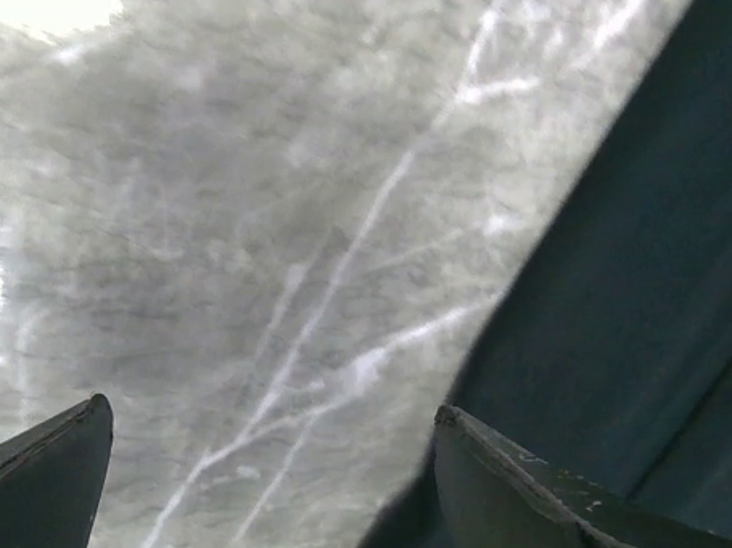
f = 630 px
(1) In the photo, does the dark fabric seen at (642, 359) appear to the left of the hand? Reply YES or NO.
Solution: NO.
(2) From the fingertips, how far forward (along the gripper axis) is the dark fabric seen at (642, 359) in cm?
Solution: 7.4 cm.
